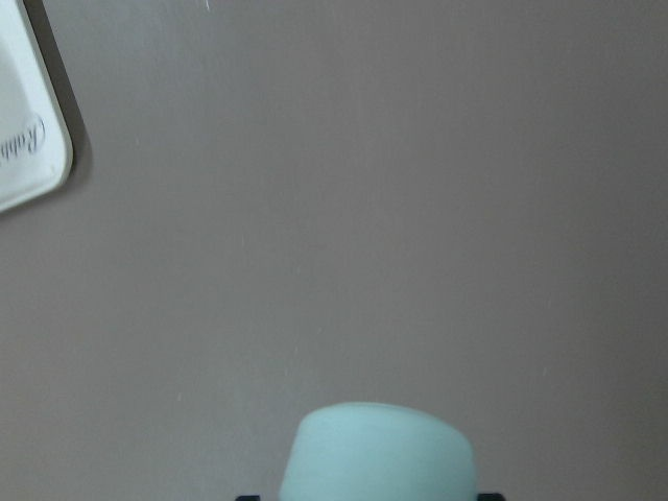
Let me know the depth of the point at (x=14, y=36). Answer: 0.365m
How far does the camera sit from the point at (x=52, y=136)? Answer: 0.380m
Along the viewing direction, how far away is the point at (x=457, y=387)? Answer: 0.327m
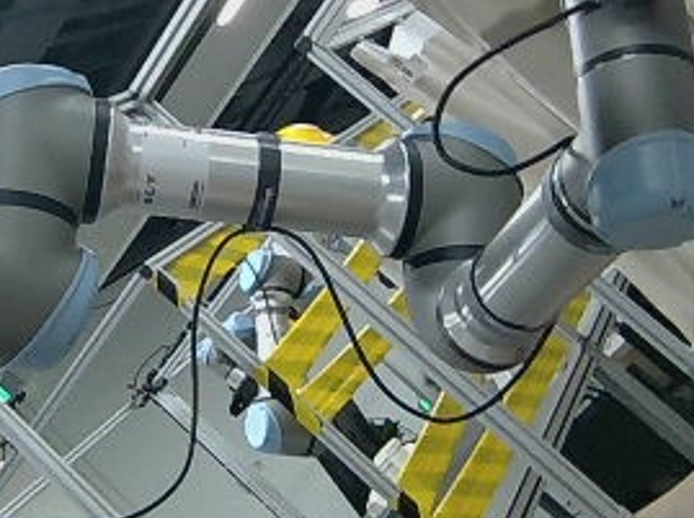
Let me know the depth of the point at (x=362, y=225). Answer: 1.177m
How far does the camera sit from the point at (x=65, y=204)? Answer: 1.002m
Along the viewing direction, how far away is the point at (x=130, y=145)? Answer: 1.069m
